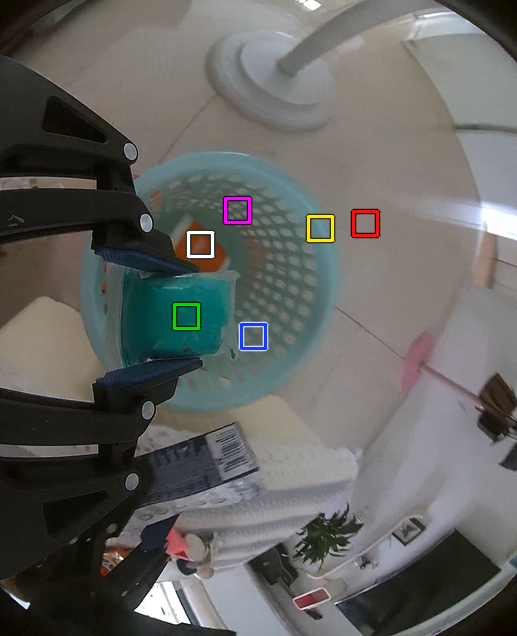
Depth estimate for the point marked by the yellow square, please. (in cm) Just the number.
24.3
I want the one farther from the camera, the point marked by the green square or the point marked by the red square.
point marked by the red square
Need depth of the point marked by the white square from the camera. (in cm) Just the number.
40.2
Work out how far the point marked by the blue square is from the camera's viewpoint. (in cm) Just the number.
35.0
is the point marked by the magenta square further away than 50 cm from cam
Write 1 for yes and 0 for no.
0
